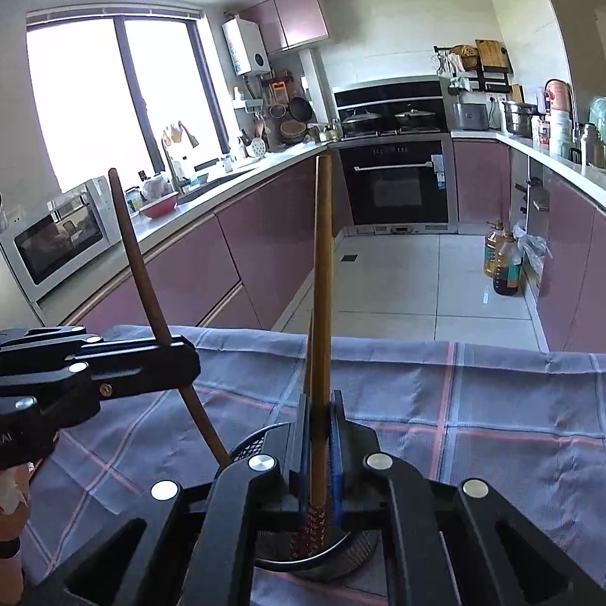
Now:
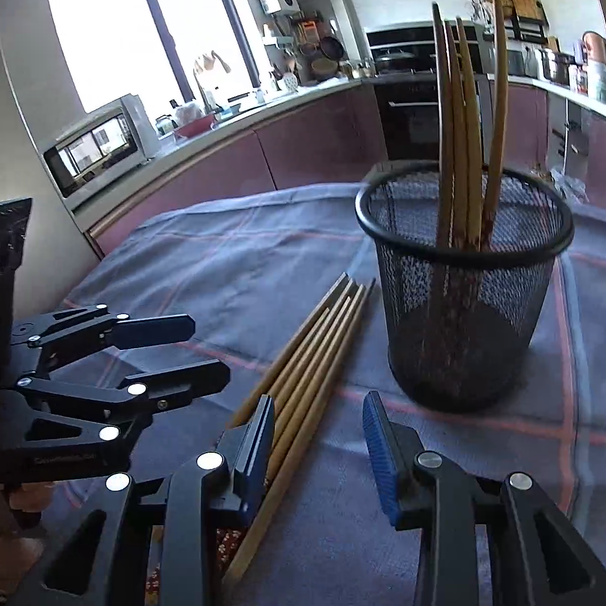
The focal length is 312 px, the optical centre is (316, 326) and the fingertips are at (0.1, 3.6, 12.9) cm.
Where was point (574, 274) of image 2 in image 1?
[455, 456]
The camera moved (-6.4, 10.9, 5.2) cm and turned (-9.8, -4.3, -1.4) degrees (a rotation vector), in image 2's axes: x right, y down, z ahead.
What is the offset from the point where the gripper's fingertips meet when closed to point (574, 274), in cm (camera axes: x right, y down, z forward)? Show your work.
Same point in image 1: (455, 456)
Lens distortion: too large to triangulate
Estimated depth ≈ 17.4 cm
Right of the camera ≈ 19.8 cm
Down from the camera ≈ -4.0 cm
From the fingertips = (right, down, depth) - fingertips = (19.8, -4.0, 17.4) - (0.1, 3.6, 12.9) = (19.7, -7.6, 4.5) cm
Between the fingers? no
